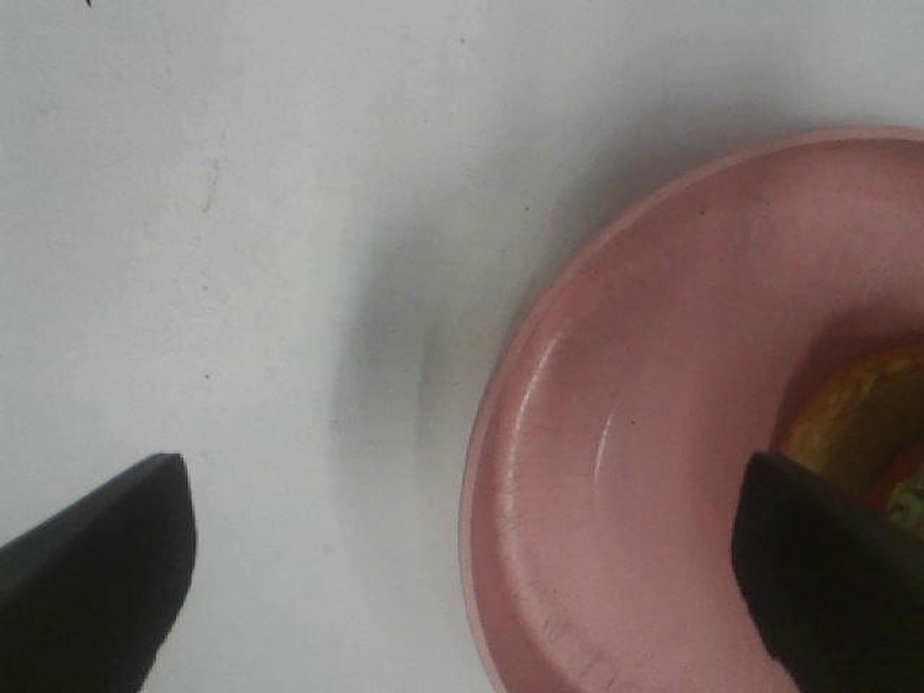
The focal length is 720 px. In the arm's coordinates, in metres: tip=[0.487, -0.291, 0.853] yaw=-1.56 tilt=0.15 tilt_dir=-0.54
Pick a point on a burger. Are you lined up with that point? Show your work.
Burger: pixel (865, 419)
Where the gripper would land: (430, 347)
Gap right in the picture ≈ 0.123 m
Gap up in the picture ≈ -0.015 m
Picture right, in the arm's axes = (cos(yaw), sin(yaw)) = (cos(-1.56), sin(-1.56)) = (0.011, -1.000)
Picture up, in the arm's axes = (-sin(yaw), cos(yaw)) = (1.000, 0.011)
Move = gap right × picture right + gap up × picture up = 0.123 × (0.011, -1.000) + (-0.015) × (1.000, 0.011) = (-0.014, -0.123) m
Goal = tip + move = (0.487, -0.291) + (-0.014, -0.123) = (0.473, -0.414) m
Length of the move = √((-0.014)² + (-0.123)²) = 0.124 m
Lined up (within 0.02 m)? 0.124 ≥ 0.02, so no
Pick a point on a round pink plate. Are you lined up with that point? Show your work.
Round pink plate: pixel (650, 435)
Where the gripper would land: (430, 347)
Gap right in the picture ≈ 0.067 m
Gap up in the picture ≈ -0.027 m
Picture right, in the arm's axes = (cos(yaw), sin(yaw)) = (cos(-1.56), sin(-1.56)) = (0.011, -1.000)
Picture up, in the arm's axes = (-sin(yaw), cos(yaw)) = (1.000, 0.011)
Move = gap right × picture right + gap up × picture up = 0.067 × (0.011, -1.000) + (-0.027) × (1.000, 0.011) = (-0.026, -0.067) m
Goal = tip + move = (0.487, -0.291) + (-0.026, -0.067) = (0.461, -0.358) m
Length of the move = √((-0.026)² + (-0.067)²) = 0.072 m
Lined up (within 0.02 m)? 0.072 ≥ 0.02, so no
